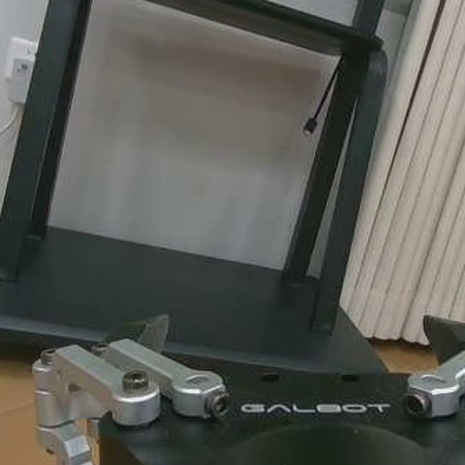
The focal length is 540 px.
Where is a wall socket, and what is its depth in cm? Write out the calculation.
Position in the image: (22, 51)
Opposite edges: (11, 99), (25, 40)
Span in pixels = sqrt((25 - 11)^2 + (99 - 40)^2) = 61 px
True span: about 11.8 cm
Depth = focal length * true span / span in pixels = 540 * 11.8 / 61 = 104.5 cm
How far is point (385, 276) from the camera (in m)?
1.080
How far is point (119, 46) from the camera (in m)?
1.067
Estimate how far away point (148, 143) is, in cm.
111.6
